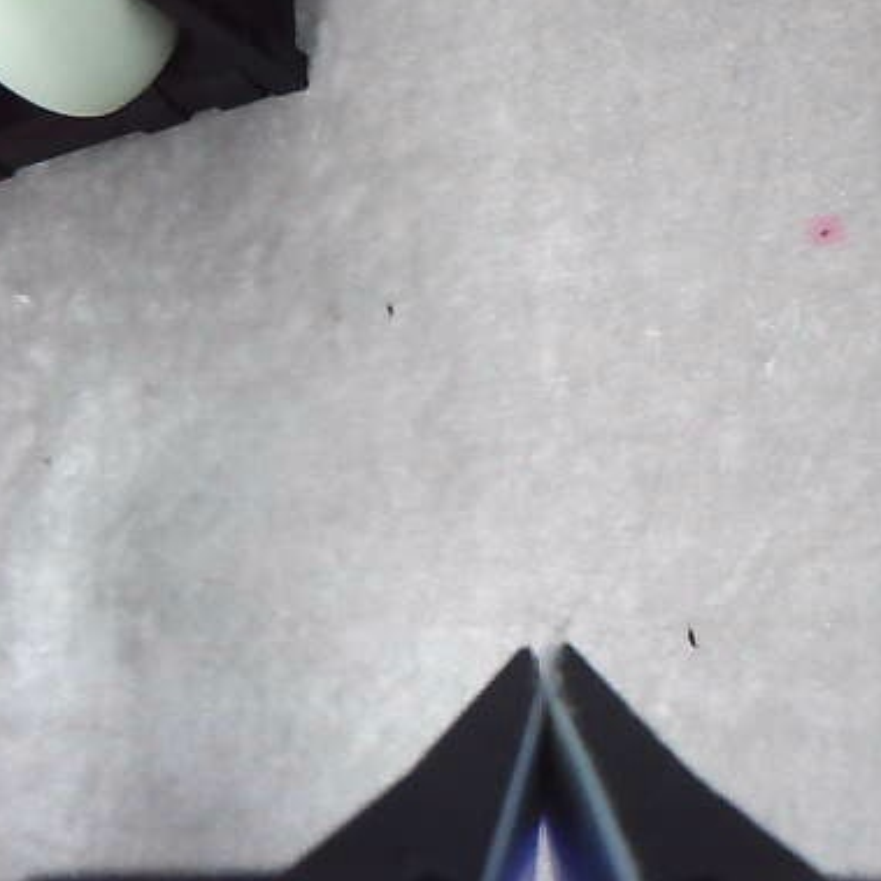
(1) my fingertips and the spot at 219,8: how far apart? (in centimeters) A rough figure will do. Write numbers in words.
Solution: Thirty-three centimetres
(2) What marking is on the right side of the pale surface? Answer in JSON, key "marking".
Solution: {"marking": "pink spot with a dark dot in the middle"}
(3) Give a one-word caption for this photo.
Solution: Gripper
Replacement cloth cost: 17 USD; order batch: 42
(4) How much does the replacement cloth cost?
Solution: The replacement cloth costs 17 USD.
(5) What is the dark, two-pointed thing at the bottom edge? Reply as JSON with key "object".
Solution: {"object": "robot gripper"}
